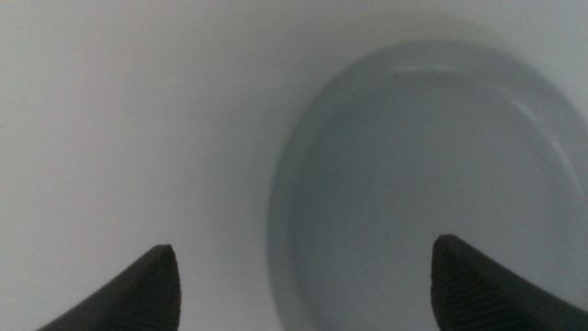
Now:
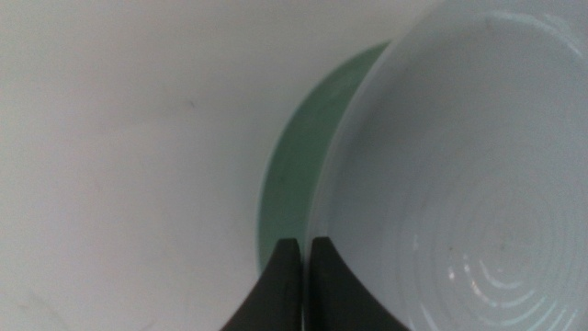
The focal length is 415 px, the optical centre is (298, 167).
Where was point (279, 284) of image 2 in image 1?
on the gripper
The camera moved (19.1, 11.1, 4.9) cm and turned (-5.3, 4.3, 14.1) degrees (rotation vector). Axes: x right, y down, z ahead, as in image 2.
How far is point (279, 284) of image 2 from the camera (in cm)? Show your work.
In image 1: it moves with the camera, so can't triangulate
Depth ≈ 9.0 cm
